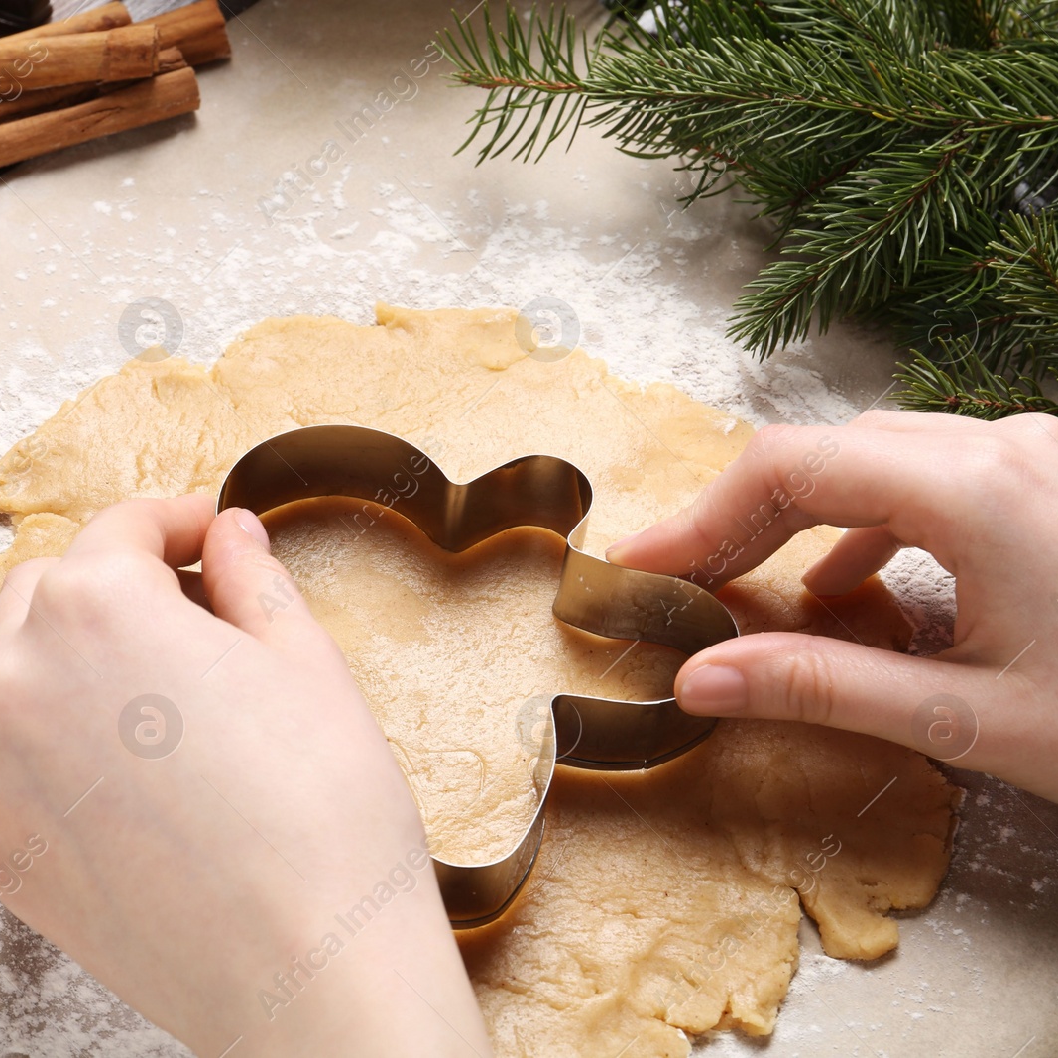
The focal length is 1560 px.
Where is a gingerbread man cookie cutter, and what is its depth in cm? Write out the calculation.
Pixel: (576, 606)
Opposite edges: (347, 425), (643, 768)
Apparent size = sqrt((643 - 347)**2 + (768 - 425)**2) = 453 px
Actual size ~ 8.9 cm
Distance from the camera = focal length * actual size / apparent size = 1560 * 8.9 / 453 = 30.6 cm
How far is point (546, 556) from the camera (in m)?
0.32
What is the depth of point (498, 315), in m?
0.35
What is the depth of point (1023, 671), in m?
0.27
